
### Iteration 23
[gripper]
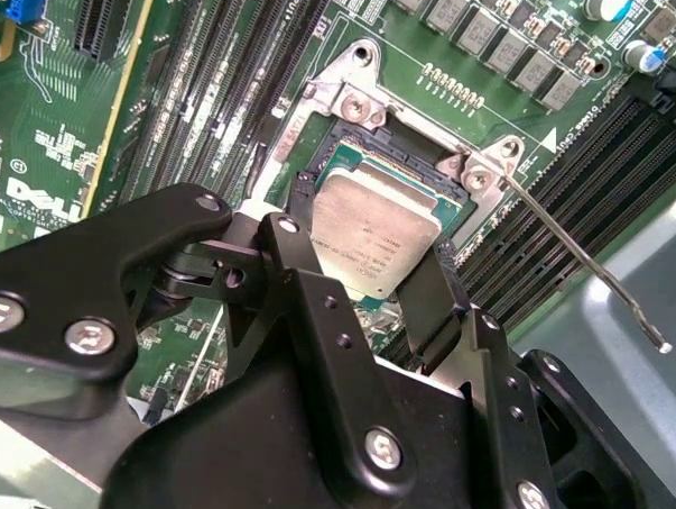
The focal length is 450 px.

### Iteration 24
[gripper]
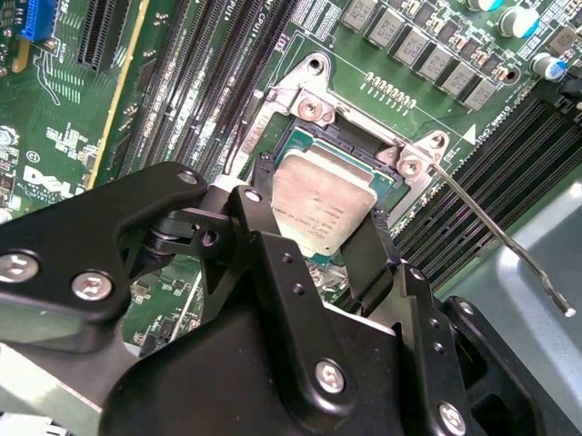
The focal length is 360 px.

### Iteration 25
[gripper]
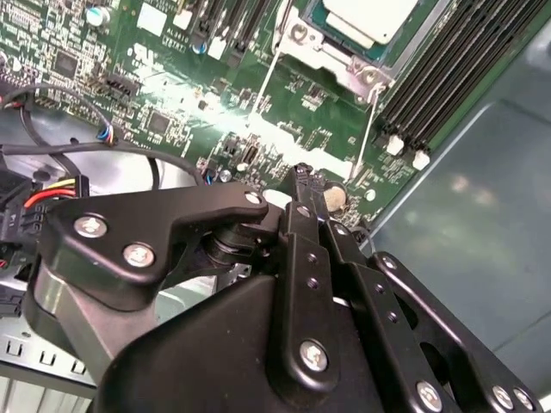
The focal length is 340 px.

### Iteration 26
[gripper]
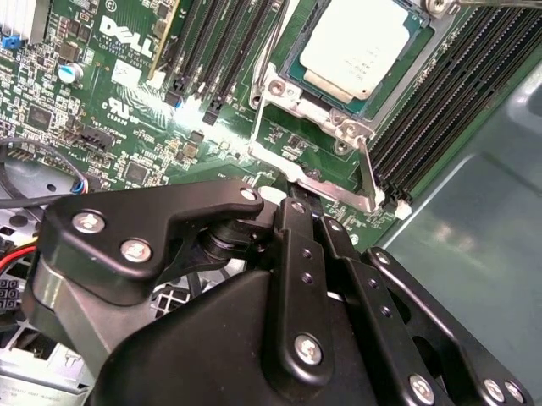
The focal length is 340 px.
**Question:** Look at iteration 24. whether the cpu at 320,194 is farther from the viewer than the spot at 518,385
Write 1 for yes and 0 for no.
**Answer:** 1

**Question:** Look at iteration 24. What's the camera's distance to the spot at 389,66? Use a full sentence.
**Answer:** In camera coordinates, the spot at 389,66 has a depth of 12.5 cm.

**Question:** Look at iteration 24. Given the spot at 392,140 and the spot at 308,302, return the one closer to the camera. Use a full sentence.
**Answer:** Of the spot at 392,140 and the spot at 308,302, the shallower in depth is the spot at 308,302.

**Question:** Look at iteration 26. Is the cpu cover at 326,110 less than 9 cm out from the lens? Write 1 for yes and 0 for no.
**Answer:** 0

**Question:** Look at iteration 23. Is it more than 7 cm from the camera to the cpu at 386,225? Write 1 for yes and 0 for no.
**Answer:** 1

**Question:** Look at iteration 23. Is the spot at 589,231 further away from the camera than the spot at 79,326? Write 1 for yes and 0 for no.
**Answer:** 1

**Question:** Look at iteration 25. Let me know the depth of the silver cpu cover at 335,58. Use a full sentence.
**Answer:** The range from the camera to the silver cpu cover at 335,58 is 18.5 cm.

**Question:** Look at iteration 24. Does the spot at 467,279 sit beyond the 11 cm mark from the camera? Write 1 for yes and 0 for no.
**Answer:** 1

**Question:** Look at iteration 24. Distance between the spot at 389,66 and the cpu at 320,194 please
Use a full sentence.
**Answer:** The distance from the spot at 389,66 to the cpu at 320,194 is 5.3 cm.

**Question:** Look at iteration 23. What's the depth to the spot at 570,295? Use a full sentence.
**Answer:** The camera sees the spot at 570,295 at a depth of 17.8 cm.

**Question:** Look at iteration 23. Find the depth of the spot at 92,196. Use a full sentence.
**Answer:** The spot at 92,196 has a depth from the camera of 11.6 cm.

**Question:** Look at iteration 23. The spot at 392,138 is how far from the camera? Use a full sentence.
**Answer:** The estimated depth of the spot at 392,138 from the camera is 14.1 cm.

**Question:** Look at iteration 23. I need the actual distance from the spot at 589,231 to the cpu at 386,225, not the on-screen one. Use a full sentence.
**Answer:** The actual distance between the spot at 589,231 and the cpu at 386,225 is close to 7.6 cm.

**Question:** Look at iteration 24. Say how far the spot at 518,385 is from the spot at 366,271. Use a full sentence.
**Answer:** The straight-line distance between the spot at 518,385 and the spot at 366,271 is 5.8 cm.

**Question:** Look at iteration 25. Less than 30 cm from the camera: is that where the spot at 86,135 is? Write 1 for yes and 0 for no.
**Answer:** 1

